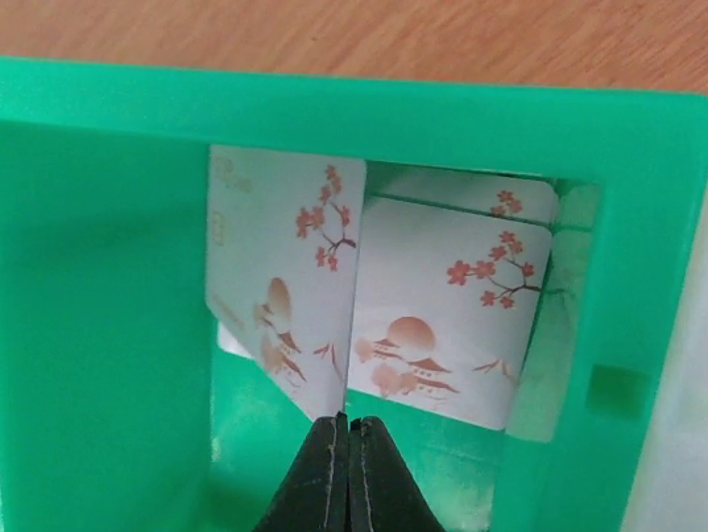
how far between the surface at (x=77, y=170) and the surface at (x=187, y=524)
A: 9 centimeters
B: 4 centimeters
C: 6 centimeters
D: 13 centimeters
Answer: D
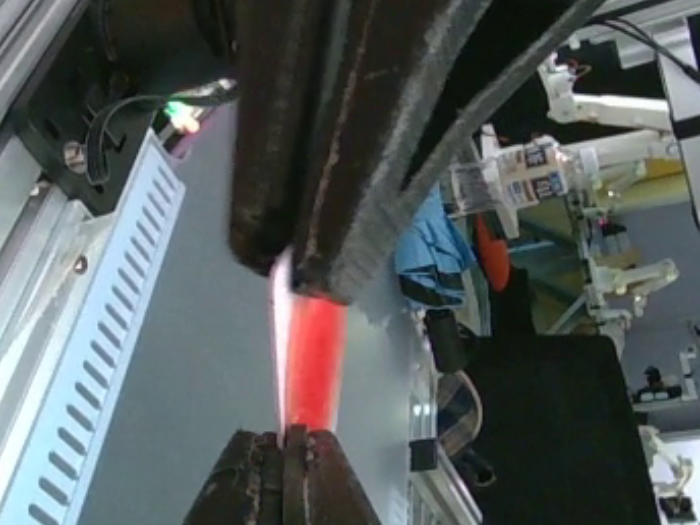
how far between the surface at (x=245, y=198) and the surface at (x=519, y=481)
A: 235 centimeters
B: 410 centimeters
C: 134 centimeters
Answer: C
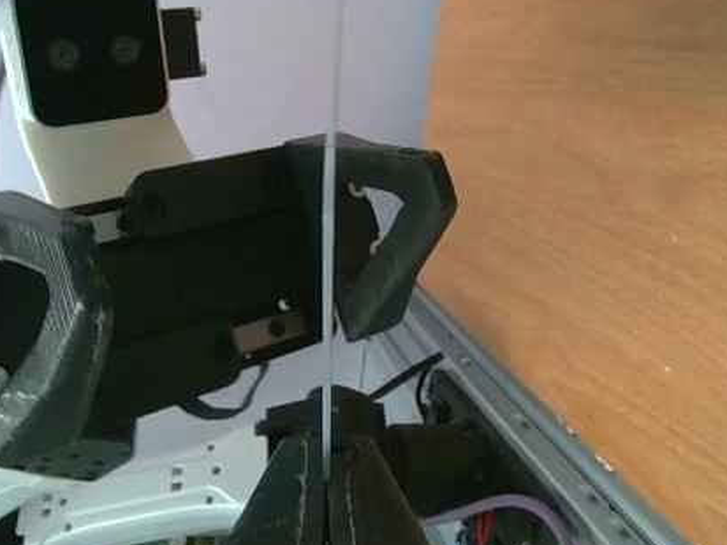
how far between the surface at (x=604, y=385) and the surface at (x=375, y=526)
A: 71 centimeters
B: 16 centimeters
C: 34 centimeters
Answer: C
